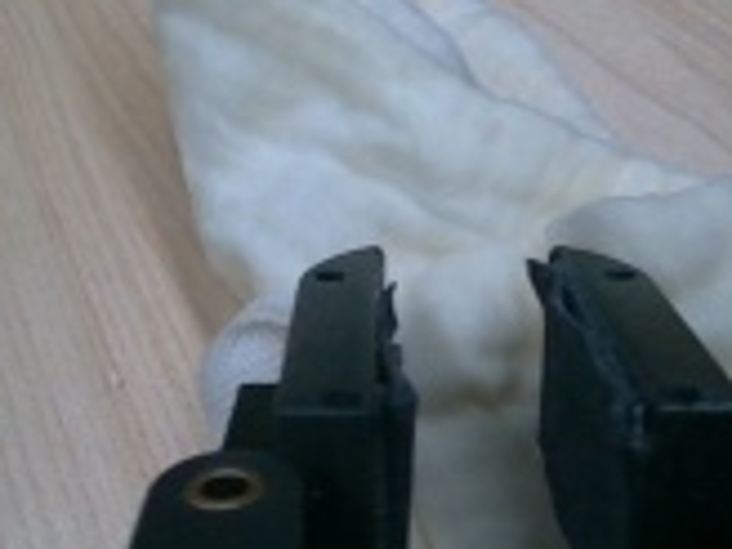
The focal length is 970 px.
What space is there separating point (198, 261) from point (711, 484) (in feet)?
0.303

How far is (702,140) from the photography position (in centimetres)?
14.5

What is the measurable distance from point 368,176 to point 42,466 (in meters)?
0.060

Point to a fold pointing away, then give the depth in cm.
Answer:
[377, 122], 11.7 cm

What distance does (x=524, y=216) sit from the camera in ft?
0.367

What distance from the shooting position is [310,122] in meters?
0.122

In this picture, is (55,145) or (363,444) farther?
(55,145)

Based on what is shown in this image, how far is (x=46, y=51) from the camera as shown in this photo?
0.558ft

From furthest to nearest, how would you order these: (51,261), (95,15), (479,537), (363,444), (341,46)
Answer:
(95,15) > (51,261) > (341,46) > (479,537) > (363,444)

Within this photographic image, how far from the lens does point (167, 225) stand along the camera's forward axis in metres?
0.149

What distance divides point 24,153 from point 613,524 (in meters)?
0.120

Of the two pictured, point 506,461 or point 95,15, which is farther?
point 95,15

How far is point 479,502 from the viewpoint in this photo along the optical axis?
0.099 m

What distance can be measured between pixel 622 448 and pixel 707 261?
39 mm

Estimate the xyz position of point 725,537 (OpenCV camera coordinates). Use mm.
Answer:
(26, 19, 70)

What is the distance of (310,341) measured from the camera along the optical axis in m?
0.079

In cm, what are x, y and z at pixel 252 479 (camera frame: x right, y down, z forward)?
(-0.8, 1.4, 6.6)

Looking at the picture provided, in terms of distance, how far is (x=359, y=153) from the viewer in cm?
11.8
